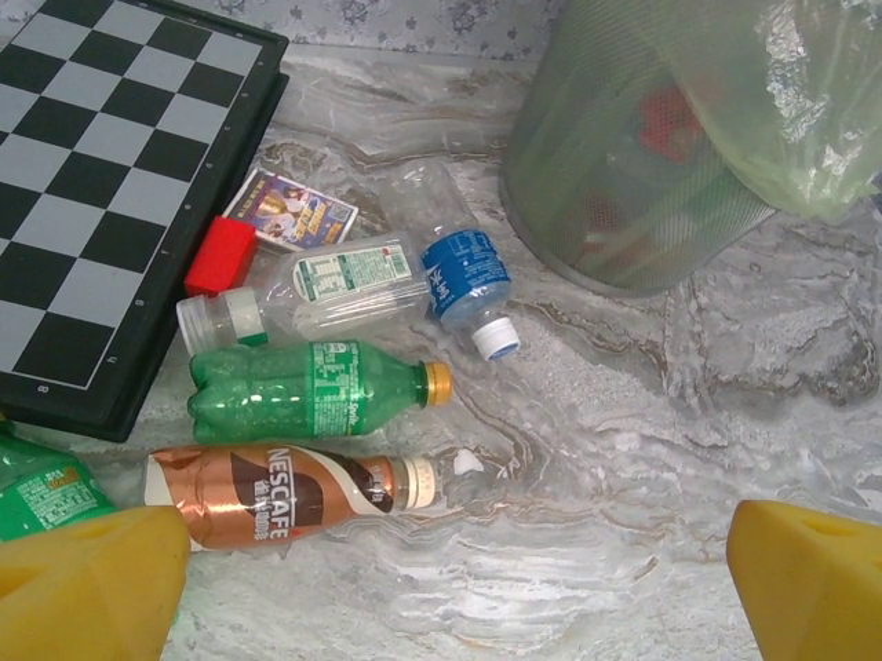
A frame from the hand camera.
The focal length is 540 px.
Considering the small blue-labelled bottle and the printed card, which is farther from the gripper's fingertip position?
The printed card.
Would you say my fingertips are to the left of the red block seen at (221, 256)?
No.
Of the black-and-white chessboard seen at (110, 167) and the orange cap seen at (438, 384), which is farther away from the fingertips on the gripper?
The black-and-white chessboard.
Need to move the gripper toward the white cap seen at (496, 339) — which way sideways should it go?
Right.
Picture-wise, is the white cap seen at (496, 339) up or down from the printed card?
Down.
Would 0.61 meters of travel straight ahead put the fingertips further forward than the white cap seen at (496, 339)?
Yes.
